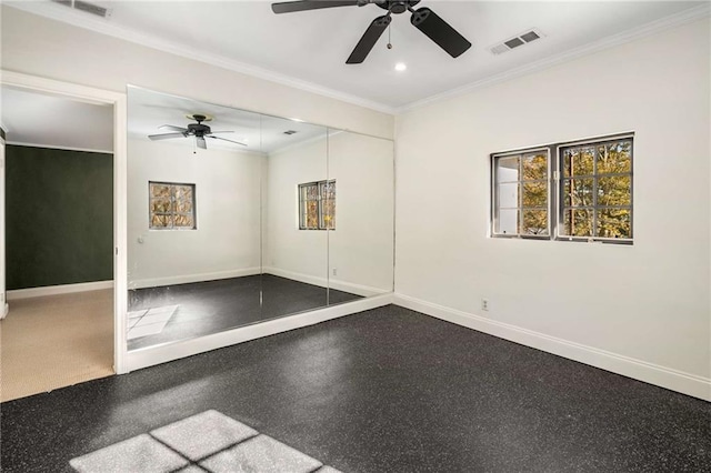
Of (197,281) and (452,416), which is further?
(197,281)

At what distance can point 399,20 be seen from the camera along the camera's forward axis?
2.61 metres

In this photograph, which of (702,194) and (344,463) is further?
(702,194)

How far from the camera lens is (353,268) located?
4.73 metres

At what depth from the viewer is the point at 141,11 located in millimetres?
2518

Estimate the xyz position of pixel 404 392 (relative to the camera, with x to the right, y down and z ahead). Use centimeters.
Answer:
(37, 117, 254)

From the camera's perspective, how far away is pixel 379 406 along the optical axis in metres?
2.35

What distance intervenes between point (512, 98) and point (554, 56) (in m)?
0.51

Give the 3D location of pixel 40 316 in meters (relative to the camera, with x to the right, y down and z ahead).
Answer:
(-4.11, 1.05, 4.45)

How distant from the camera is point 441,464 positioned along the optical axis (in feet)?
5.89

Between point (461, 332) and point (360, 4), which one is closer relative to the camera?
point (360, 4)

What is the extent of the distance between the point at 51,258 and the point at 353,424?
646 centimetres

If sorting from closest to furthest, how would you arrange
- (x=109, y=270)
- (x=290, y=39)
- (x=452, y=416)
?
(x=452, y=416) < (x=290, y=39) < (x=109, y=270)

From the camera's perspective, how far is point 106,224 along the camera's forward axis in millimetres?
6367

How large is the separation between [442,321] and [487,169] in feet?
6.24

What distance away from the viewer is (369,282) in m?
4.84

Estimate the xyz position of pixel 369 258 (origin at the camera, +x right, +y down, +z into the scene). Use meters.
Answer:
(0.20, 0.31, 4.84)

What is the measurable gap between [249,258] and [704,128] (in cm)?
411

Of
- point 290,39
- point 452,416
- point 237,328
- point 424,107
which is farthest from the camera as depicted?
point 424,107

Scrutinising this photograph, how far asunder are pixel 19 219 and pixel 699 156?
856 cm

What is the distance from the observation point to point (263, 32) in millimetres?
2797

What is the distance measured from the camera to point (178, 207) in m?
3.43

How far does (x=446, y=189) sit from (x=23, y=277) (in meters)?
6.83
